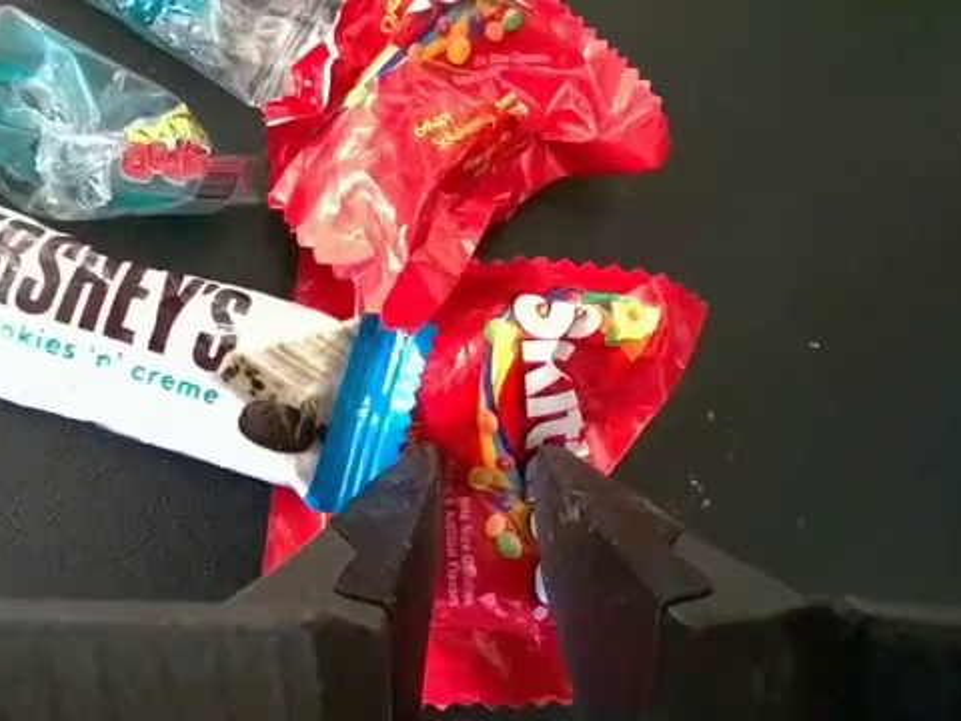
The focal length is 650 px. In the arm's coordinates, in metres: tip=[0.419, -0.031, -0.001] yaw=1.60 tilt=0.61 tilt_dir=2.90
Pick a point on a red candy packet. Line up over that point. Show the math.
Red candy packet: pixel (465, 99)
Going straight down, the gripper lands at: (492, 479)
Offset right in the image ≈ -0.006 m
Offset up in the image ≈ 0.064 m
Image right, in the arm's axes = (cos(yaw), sin(yaw)) = (cos(1.60), sin(1.60)) = (-0.029, 1.000)
Image up, in the arm's axes = (-sin(yaw), cos(yaw)) = (-1.000, -0.029)
Move = offset right × image right + offset up × image up = -0.006 × (-0.029, 1.000) + 0.064 × (-1.000, -0.029) = (-0.064, -0.008) m
Target = tip + move = (0.419, -0.031) + (-0.064, -0.008) = (0.355, -0.039) m
Distance to move = √((-0.064)² + (-0.008)²) = 0.064 m
Lined up before the move (within 0.02 m)? 0.064 ≥ 0.02, so no
